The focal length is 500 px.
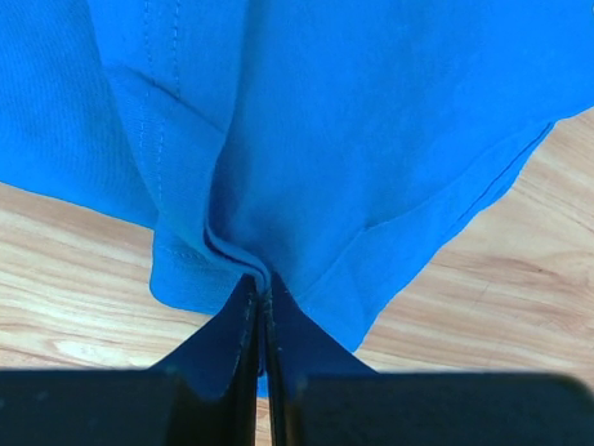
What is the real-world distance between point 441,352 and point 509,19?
15.1 cm

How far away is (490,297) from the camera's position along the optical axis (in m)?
0.23

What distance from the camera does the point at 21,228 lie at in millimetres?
152

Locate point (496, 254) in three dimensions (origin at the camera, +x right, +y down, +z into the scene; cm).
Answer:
(8.6, 1.4, 21.9)

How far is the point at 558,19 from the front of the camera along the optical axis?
146mm

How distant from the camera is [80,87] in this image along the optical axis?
0.12 meters

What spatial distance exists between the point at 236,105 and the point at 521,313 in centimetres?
17.7

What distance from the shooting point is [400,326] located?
0.22 meters

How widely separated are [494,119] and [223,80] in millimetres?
86

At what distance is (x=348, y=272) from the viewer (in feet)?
0.59

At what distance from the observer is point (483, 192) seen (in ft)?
0.59

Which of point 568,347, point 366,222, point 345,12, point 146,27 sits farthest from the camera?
point 568,347

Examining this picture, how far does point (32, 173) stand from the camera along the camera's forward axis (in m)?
0.13

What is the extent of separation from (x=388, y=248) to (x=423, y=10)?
0.08 m

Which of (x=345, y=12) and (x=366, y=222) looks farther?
(x=366, y=222)

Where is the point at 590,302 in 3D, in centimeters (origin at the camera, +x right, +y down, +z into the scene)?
(14.5, 3.9, 25.4)

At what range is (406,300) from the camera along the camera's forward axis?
0.707 feet

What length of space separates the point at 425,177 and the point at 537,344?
143 mm

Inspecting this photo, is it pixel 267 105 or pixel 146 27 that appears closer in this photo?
pixel 146 27

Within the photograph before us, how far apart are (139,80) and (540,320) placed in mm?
219

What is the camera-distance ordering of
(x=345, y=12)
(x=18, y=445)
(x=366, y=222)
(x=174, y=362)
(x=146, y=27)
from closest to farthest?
(x=18, y=445) < (x=174, y=362) < (x=146, y=27) < (x=345, y=12) < (x=366, y=222)

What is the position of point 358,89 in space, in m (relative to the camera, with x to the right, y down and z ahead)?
(0.018, -0.039, 0.146)

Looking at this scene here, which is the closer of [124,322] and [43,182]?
[43,182]
